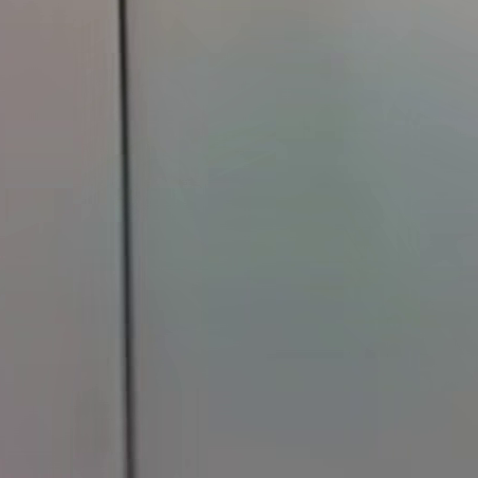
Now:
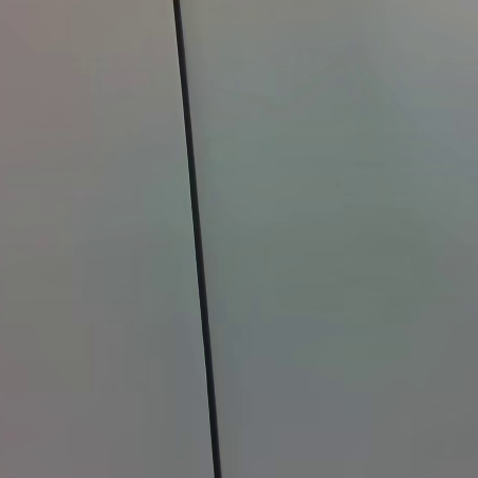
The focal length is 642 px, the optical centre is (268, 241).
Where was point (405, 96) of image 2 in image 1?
[374, 141]
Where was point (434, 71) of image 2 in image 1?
[407, 116]
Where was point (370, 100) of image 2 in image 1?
[336, 141]
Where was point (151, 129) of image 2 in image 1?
[77, 147]
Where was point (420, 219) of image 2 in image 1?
[375, 283]
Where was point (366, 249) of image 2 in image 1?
[314, 313]
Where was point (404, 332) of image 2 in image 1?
[344, 411]
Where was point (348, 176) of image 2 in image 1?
[303, 226]
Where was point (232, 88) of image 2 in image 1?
[181, 106]
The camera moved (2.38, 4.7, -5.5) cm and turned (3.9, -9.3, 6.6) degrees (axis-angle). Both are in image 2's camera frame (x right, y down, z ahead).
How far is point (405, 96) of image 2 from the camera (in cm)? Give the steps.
Match in image 1: (374, 141)
Lens distortion: small
Corrected for the turn = (374, 141) rotated by (-3.9, 9.3, -6.6) degrees = (473, 164)
Parallax in x = 473 − 405 = 68 px
Pixels from centre = 473 − 268 = 205 px
Depth = (focal length × move right − pixels from centre × move ahead) / parallax = (642 × 2.38 − 205 × (-5.5)) / 68 = (1527.96 − (-1127.5)) / 68 = 2655.46 / 68 = 39.1 cm
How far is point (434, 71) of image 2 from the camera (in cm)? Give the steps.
Match in image 1: (407, 116)
Lens distortion: small
Corrected for the turn = (407, 116) rotated by (-3.9, 9.3, -6.6) degrees = (505, 134)
Parallax in x = 505 − 434 = 71 px
Pixels from centre = 505 − 268 = 237 px
Depth = (focal length × move right − pixels from centre × move ahead) / parallax = (642 × 2.38 − 237 × (-5.5)) / 71 = (1527.96 − (-1303.5)) / 71 = 2831.46 / 71 = 39.9 cm
